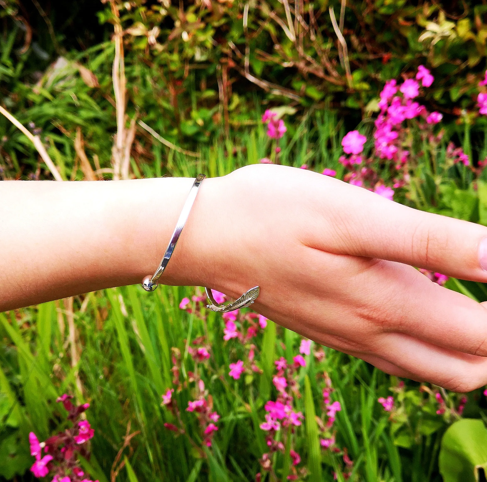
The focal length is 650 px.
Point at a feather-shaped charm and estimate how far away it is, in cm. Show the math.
Pixel: (234, 304)
Opposite edges: (206, 305), (258, 295)
Apparent span = sqrt((258 - 206)^2 + (305 - 295)^2) = 53 px
Actual span: about 3.0 cm
Distance = focal length * actual span / apparent span = 650 * 3.0 / 53 = 36.8 cm
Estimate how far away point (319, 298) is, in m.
0.365
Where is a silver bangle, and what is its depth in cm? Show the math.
Pixel: (170, 249)
Opposite edges: (176, 223), (224, 312)
Apparent span = sqrt((224 - 176)^2 + (312 - 223)^2) = 101 px
Actual span: about 5.7 cm
Distance = focal length * actual span / apparent span = 650 * 5.7 / 101 = 36.7 cm
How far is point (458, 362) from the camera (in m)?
0.362
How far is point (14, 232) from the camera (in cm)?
34.8
